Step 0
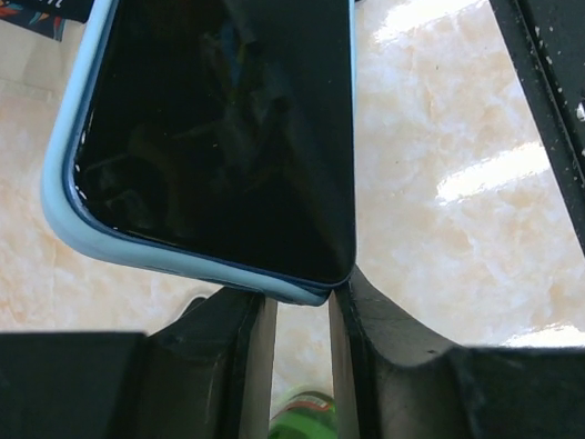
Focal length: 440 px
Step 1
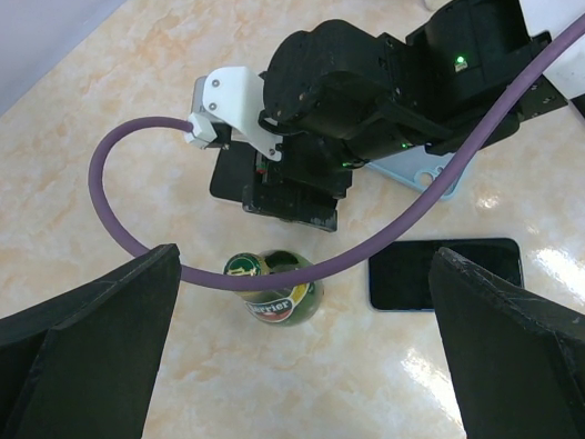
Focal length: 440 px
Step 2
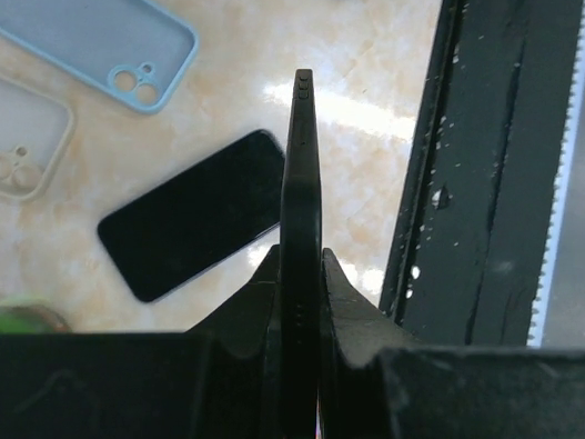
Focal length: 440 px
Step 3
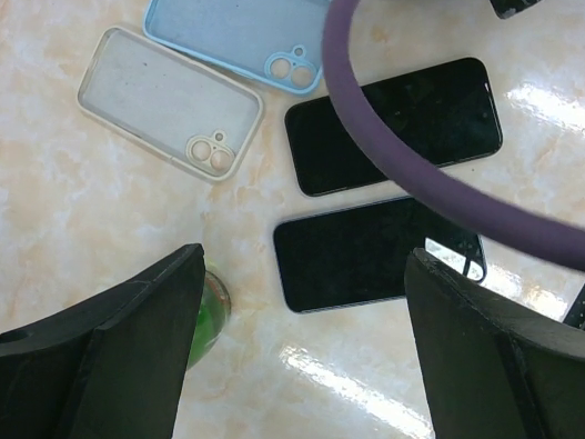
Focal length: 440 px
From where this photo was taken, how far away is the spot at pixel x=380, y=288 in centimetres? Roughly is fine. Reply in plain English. From the viewpoint of this photo, the spot at pixel x=380, y=288 is 32cm away.
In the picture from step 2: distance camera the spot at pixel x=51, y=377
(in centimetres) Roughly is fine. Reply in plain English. The estimated depth of the spot at pixel x=51, y=377 from the camera is 3cm.
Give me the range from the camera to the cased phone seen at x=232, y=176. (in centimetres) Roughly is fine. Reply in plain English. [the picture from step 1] Along the camera's viewing axis, the cased phone seen at x=232, y=176 is 49cm out.
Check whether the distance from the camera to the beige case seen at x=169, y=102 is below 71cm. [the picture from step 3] yes
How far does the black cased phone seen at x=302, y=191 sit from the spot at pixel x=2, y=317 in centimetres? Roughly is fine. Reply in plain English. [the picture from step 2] Straight-line distance, the spot at pixel x=2, y=317 to the black cased phone seen at x=302, y=191: 25cm.
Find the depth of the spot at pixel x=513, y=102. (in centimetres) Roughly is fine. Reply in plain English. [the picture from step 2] From the lens, the spot at pixel x=513, y=102 is about 37cm away.
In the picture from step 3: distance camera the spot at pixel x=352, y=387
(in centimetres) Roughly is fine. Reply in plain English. The depth of the spot at pixel x=352, y=387 is 33cm.
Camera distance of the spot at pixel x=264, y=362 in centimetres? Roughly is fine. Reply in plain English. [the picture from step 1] The estimated depth of the spot at pixel x=264, y=362 from the camera is 45cm.
